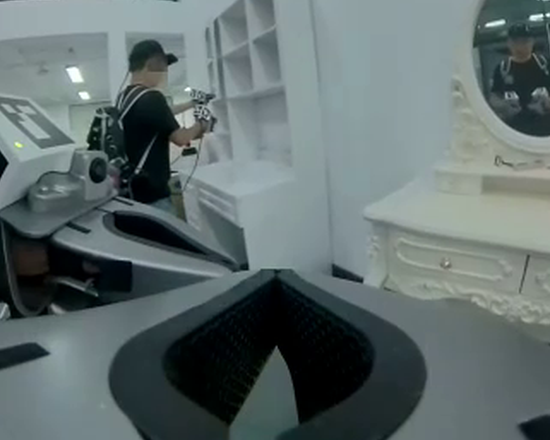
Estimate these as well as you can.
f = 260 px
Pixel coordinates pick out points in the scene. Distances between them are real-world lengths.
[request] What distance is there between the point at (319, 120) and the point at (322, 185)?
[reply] Straight line: 361 mm.
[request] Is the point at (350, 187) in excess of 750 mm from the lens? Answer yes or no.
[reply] yes
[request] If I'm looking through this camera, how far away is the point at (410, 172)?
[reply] The camera is 1010 mm from the point at (410, 172).
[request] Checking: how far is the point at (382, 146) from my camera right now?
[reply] 1059 mm or so.
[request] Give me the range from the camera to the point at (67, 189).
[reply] 143 mm or so.
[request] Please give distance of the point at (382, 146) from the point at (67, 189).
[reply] Looks like 1141 mm.
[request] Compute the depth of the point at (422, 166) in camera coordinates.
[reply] It's about 958 mm away.
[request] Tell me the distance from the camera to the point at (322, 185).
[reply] 1416 mm.
